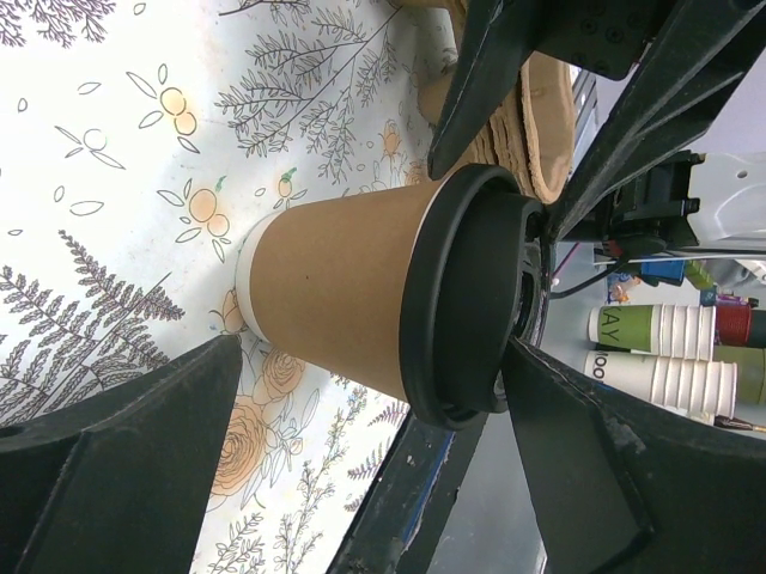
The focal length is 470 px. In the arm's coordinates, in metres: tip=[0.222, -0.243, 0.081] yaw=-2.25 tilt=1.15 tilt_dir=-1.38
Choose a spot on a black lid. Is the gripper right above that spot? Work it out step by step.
Black lid: pixel (461, 307)
Where the gripper would land: (369, 348)
Gap right in the picture: about -0.003 m
Gap up in the picture: about 0.016 m
Picture right, in the arm's axes = (cos(yaw), sin(yaw)) = (cos(-2.25), sin(-2.25)) = (-0.628, -0.778)
Picture up, in the arm's axes = (-sin(yaw), cos(yaw)) = (0.778, -0.628)
Move = gap right * picture right + gap up * picture up = -0.003 * (-0.628, -0.778) + 0.016 * (0.778, -0.628) = (0.014, -0.008) m
New position = tip + move = (0.222, -0.243) + (0.014, -0.008) = (0.236, -0.251) m
Distance to move = sqrt(0.014^2 + (-0.008)^2) = 0.016 m
Lined up (within 0.02 m)? 0.016 < 0.02, so yes
